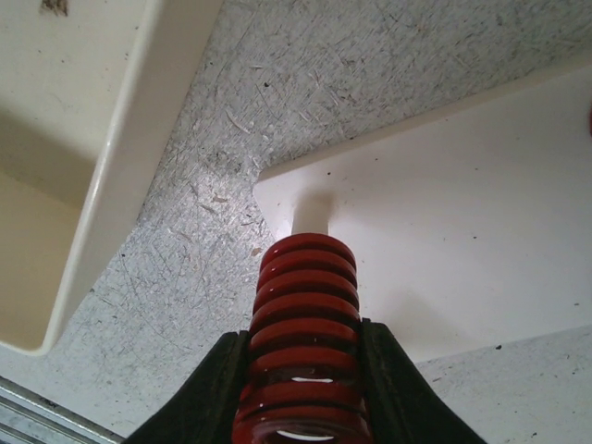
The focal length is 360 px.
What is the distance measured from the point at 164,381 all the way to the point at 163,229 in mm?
113

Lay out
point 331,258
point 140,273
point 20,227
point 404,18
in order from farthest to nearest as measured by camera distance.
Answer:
point 140,273
point 20,227
point 404,18
point 331,258

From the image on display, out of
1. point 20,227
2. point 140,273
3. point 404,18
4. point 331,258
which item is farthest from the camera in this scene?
point 140,273

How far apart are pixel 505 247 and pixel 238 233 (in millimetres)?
120

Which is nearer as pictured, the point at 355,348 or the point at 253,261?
the point at 355,348

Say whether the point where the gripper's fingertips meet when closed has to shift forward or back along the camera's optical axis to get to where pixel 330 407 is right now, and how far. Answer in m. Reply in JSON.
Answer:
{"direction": "back", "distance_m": 0.021}

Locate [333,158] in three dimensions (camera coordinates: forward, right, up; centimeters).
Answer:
(14.1, 1.6, 2.4)

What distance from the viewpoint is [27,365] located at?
0.755ft

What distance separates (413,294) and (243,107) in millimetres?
114

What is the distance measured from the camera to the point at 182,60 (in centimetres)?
10.5

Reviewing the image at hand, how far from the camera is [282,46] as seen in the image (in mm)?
136

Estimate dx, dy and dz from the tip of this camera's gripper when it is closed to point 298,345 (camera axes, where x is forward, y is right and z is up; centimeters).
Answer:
(-1.1, 0.0, 0.4)

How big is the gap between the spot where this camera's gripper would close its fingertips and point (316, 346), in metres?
0.013

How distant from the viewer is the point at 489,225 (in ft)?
0.492

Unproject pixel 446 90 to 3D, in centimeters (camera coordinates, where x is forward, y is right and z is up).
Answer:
(14.0, 6.0, 5.1)

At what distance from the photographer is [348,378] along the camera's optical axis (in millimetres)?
80

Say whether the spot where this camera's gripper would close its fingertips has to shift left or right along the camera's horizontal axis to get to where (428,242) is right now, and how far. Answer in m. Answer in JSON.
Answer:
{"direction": "right", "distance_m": 0.058}

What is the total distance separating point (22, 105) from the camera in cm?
14.8

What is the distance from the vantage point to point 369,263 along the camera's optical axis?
0.161 meters

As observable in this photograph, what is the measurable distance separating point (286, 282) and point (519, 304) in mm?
131

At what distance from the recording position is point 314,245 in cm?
10.9

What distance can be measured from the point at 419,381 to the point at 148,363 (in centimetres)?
20.3

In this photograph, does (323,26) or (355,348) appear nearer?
(355,348)

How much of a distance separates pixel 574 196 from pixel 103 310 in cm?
23.7

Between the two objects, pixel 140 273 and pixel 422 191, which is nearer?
pixel 422 191

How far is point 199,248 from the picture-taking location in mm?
180

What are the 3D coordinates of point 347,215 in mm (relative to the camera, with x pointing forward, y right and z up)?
(150, 23, 2)
